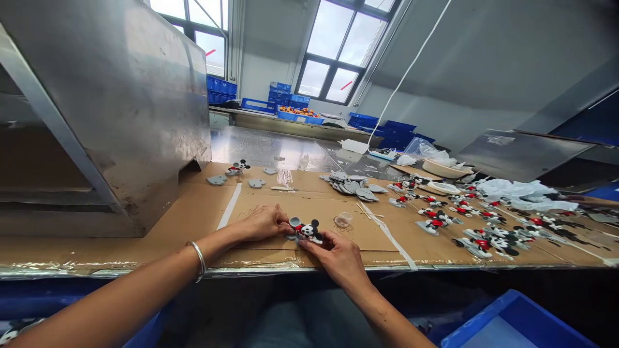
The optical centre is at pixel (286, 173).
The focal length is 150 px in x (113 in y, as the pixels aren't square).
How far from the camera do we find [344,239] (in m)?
0.252

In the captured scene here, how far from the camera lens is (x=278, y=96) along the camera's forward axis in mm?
2559

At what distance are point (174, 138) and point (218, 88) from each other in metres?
1.189

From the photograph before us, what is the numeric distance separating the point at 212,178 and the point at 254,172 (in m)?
0.141

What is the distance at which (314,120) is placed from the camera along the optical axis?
121.5 cm

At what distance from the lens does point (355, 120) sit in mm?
3074

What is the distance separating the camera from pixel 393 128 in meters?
3.318

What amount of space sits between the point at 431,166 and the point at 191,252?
1.317 meters

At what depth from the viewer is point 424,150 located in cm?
104.5

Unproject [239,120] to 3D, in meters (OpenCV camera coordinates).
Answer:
(-0.401, -0.600, 1.285)

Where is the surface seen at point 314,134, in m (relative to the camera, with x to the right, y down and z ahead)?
(0.252, -0.467, 1.340)

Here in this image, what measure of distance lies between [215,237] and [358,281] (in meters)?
0.221

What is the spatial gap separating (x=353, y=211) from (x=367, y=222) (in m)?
0.047

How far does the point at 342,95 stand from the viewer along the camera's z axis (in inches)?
120.03

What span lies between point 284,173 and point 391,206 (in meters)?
0.384

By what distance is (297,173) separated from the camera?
0.598 metres

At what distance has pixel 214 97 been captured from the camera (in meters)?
1.153

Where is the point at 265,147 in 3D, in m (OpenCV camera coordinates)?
(-0.115, -0.193, 0.821)
